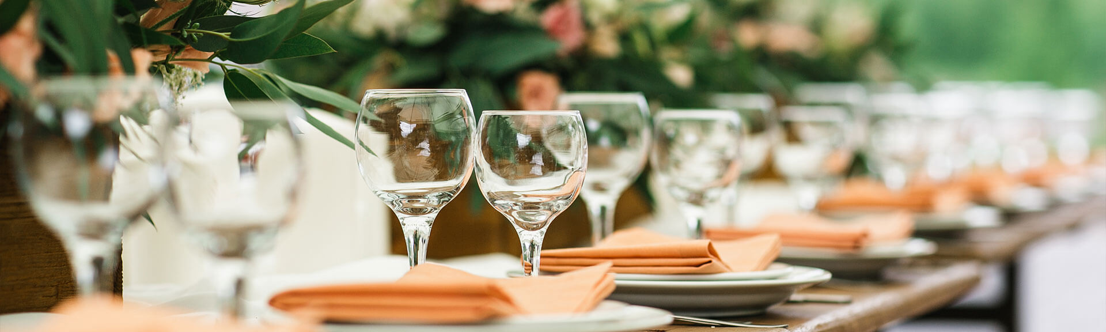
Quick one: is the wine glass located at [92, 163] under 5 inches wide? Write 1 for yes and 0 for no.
1
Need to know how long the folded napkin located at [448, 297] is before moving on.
About 8.4 inches
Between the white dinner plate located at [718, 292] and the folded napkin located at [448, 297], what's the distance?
About 15.2 inches
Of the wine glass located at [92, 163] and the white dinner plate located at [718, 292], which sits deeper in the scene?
The white dinner plate
